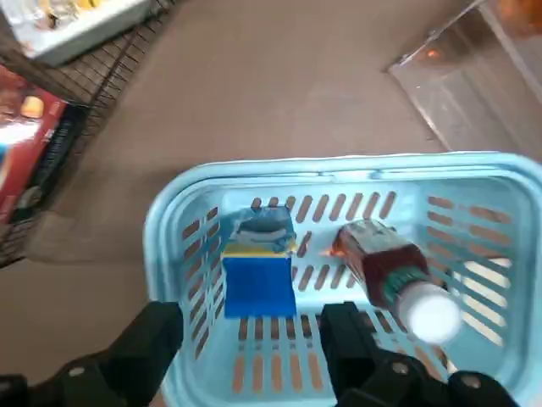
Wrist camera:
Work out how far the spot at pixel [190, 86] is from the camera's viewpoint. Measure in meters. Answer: About 0.398 m
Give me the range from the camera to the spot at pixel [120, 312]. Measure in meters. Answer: About 0.447 m
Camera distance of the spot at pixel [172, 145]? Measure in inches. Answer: About 16.1 in
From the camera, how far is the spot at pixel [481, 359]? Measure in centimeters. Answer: About 31.1 cm
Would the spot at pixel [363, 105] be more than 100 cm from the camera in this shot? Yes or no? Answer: No
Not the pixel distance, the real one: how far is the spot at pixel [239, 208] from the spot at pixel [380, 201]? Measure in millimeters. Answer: About 182 mm
